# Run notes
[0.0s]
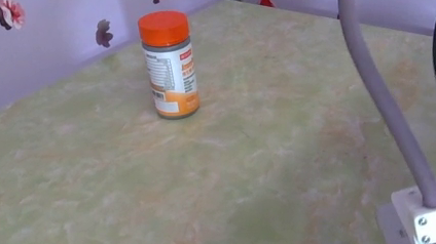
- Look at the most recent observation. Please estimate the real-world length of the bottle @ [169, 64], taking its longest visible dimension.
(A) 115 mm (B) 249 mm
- A
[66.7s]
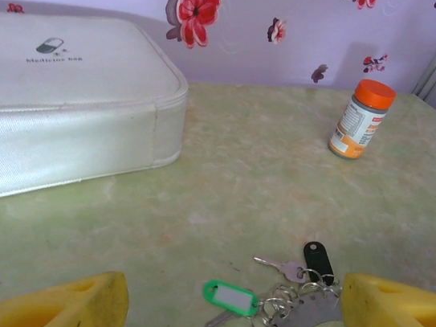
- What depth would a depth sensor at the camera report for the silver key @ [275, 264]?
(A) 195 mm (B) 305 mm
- B
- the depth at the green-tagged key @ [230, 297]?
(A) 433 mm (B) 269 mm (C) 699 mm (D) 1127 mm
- B
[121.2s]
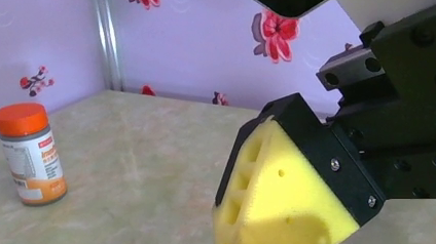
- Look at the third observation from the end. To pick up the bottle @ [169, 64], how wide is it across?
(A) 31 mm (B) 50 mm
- B
